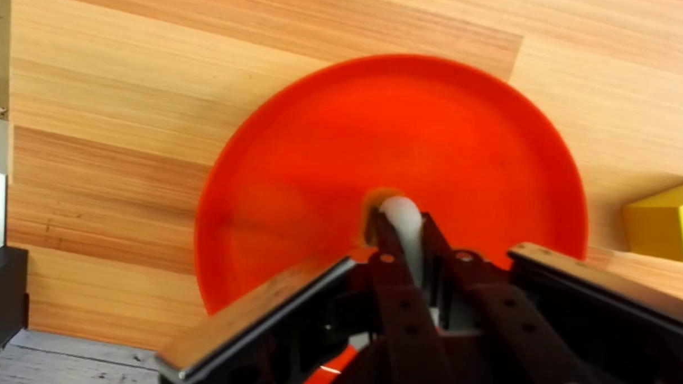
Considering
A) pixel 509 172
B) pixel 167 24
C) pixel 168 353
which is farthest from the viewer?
pixel 509 172

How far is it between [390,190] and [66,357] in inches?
7.38

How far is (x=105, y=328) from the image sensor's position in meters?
0.22

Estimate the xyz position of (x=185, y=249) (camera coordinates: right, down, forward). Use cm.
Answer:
(-8.1, 3.0, 21.1)

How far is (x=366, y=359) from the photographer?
0.09 meters

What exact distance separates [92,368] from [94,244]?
65mm

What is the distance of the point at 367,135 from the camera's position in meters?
0.20

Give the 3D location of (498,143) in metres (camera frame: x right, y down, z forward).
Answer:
(0.075, -0.023, 0.198)

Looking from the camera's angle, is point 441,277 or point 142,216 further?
point 142,216

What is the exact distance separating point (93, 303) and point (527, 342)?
0.715 feet

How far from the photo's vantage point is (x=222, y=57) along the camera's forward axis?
18.6 cm

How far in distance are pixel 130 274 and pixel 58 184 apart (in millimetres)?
56

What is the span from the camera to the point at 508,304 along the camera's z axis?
0.10 m

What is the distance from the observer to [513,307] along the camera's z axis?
3.82 inches

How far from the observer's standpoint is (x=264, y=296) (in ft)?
0.35

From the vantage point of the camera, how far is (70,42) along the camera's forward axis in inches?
7.17

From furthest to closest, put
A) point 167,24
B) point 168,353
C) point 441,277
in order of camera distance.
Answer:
1. point 167,24
2. point 441,277
3. point 168,353

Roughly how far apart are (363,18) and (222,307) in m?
0.15

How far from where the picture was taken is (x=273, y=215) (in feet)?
0.68

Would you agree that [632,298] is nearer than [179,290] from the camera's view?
Yes

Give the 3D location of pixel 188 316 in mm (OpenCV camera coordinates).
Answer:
(-83, 68, 221)

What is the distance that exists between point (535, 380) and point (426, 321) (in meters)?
0.03

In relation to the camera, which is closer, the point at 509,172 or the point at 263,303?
the point at 263,303
